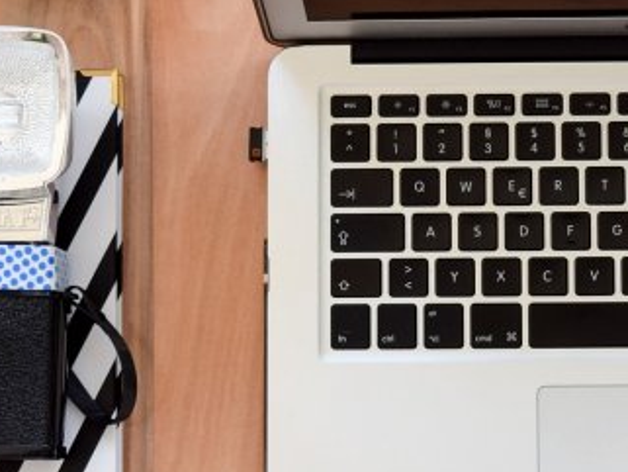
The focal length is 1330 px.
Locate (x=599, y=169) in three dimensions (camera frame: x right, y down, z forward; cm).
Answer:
(17, -4, 77)

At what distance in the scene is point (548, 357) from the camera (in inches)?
30.6

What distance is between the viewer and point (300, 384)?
2.62 feet

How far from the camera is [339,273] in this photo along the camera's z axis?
2.59 feet

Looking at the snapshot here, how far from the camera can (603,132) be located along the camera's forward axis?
767 millimetres

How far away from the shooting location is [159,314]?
0.86 m

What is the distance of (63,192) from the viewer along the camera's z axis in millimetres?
851

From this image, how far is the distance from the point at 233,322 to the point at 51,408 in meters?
0.12

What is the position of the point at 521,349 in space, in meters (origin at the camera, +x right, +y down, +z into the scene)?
(0.12, 0.07, 0.78)

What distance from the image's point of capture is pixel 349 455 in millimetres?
799

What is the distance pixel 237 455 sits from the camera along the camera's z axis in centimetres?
85

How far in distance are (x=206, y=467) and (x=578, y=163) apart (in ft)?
0.98

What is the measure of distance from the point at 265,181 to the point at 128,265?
10 cm

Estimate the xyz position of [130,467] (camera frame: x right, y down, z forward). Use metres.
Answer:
(-0.11, 0.14, 0.86)

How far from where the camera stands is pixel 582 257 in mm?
768

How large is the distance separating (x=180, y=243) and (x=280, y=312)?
0.32 ft

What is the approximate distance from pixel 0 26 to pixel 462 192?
0.30 metres

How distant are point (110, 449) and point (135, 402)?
32 mm
